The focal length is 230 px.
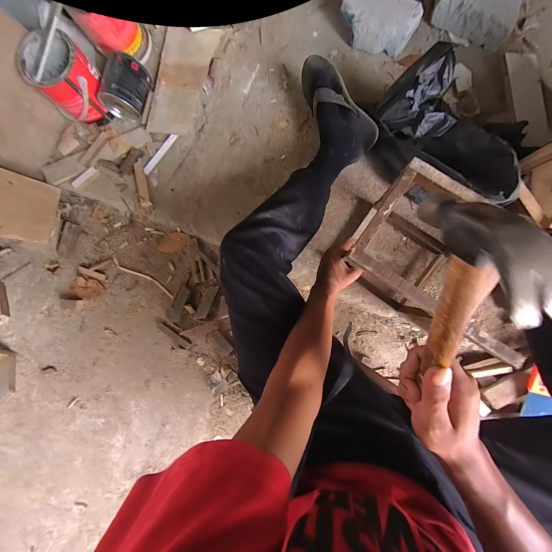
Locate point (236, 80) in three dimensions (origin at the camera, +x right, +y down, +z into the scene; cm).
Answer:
(-12.1, -59.3, 71.1)

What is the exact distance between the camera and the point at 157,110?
0.70m

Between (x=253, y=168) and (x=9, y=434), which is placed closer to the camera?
(x=253, y=168)

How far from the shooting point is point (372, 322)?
690mm

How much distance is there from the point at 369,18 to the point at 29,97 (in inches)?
37.56

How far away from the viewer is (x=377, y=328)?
0.69m

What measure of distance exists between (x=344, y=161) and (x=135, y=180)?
60.9 cm

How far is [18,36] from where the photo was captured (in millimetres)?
599

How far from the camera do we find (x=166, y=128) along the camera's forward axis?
70.6cm

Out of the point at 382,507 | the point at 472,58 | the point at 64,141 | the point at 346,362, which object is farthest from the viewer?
the point at 64,141

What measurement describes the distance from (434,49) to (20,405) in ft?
4.93

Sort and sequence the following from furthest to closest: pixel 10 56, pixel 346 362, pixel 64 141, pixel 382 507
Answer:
pixel 64 141 > pixel 10 56 > pixel 346 362 > pixel 382 507

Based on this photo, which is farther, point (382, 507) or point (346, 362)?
point (346, 362)

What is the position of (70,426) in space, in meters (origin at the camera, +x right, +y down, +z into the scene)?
(-0.640, 0.468, 0.729)

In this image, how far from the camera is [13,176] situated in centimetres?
64.1

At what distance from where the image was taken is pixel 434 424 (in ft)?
0.72

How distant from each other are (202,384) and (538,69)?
4.228 feet

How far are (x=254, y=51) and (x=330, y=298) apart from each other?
0.79 meters

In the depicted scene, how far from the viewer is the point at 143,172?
2.319ft

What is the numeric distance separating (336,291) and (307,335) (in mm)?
157

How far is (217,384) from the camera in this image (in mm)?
701

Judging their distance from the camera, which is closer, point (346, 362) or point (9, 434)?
point (346, 362)

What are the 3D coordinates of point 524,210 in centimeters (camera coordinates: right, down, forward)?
(62.0, -16.4, 58.3)
